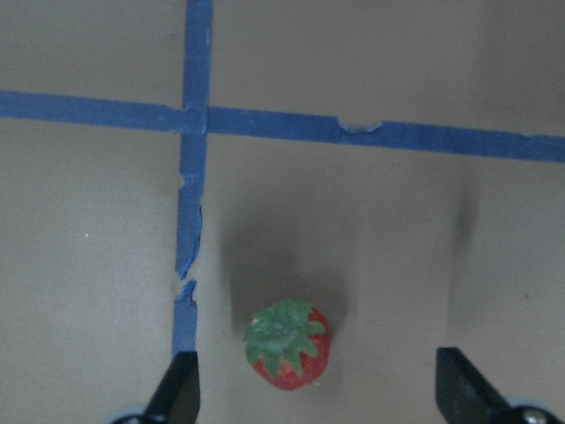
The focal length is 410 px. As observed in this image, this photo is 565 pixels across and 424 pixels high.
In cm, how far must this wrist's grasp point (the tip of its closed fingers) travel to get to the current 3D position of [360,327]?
2.3

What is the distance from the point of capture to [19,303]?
166 millimetres

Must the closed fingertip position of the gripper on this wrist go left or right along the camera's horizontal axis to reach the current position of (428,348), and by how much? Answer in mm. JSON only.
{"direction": "right", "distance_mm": 47}

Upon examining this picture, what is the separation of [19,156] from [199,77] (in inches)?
2.99

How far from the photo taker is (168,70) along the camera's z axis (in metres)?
0.151

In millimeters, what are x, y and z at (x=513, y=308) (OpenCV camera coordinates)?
(93, 38, 165)

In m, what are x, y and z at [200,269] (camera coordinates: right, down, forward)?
(-0.033, 0.022, 0.163)

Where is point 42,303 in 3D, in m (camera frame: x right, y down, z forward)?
(-0.098, 0.036, 0.166)

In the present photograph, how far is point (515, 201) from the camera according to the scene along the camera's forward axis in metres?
0.158

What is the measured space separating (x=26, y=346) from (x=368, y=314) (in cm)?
14.2

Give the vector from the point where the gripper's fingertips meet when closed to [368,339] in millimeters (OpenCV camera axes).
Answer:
(23, -6, 7)

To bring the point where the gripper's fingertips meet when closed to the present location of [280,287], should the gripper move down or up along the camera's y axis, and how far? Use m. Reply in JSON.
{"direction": "up", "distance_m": 0.028}

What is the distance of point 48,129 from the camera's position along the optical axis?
0.155 meters

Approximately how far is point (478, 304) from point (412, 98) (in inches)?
3.38

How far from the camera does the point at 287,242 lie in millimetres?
161

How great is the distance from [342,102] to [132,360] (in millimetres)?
134

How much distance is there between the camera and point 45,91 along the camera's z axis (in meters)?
0.153

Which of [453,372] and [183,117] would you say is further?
[183,117]

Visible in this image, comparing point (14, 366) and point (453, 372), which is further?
point (14, 366)

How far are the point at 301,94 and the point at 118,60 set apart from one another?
0.225ft

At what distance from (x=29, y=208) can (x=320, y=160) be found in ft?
0.377

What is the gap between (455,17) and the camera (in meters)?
0.147

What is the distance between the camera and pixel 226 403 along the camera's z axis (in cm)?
17.3

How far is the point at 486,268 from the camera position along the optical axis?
0.533 ft
